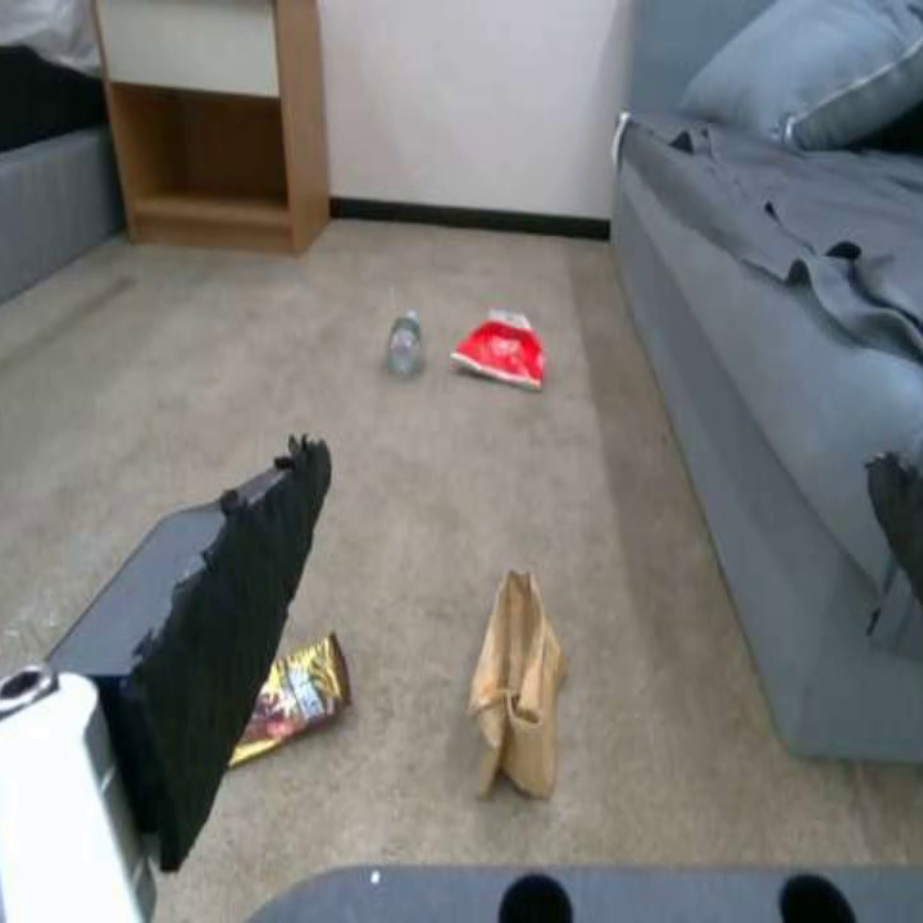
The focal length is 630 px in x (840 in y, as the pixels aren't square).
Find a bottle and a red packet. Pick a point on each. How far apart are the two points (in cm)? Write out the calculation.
Bottle: at (408, 331), depth ≈ 109.2 cm
Red packet: at (501, 350), depth ≈ 111.9 cm
Gap in the image plane ≈ 16.3 cm
Depth gap = 111.9 - 109.2 = 2.7 cm
Distance = √(gap in the image plane² + depth gap²) = √(16.3² + 2.7²) = 16.5 cm
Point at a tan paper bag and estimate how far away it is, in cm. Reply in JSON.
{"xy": [527, 668], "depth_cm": 58.3}
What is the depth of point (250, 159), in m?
1.720
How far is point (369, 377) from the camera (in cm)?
109.6
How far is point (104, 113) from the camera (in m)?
1.511
